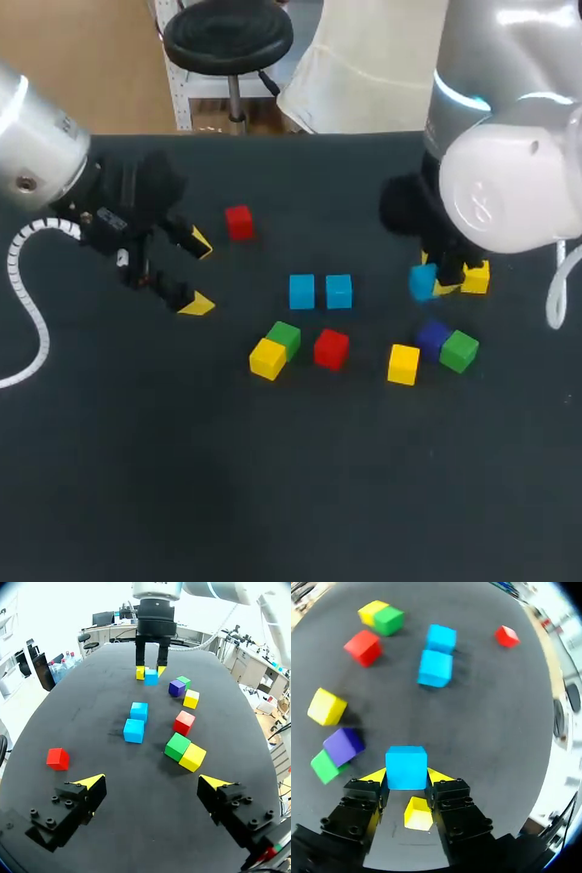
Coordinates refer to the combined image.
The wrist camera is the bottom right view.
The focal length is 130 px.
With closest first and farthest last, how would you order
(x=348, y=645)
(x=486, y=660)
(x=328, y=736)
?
(x=348, y=645)
(x=328, y=736)
(x=486, y=660)

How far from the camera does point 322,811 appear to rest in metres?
0.106

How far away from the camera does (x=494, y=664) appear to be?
17.4cm

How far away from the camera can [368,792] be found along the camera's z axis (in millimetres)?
56

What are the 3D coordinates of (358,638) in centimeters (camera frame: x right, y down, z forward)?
(-8.2, -10.2, 9.9)

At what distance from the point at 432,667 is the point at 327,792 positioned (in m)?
0.211

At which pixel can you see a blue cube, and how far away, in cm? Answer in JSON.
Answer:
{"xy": [406, 762], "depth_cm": 8.6}

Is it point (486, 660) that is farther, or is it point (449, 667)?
point (486, 660)

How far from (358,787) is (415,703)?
4.28 inches

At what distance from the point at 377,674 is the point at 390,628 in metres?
0.069

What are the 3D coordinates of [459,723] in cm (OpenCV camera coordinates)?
(2.9, -0.5, 15.6)

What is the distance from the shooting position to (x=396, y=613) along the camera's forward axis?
110mm

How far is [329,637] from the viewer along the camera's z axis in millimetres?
111

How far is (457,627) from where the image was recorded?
0.161 metres

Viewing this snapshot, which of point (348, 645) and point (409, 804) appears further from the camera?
point (409, 804)

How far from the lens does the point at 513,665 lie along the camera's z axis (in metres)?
0.186

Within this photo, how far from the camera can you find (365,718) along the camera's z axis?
13.0cm

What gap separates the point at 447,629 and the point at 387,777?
0.564ft
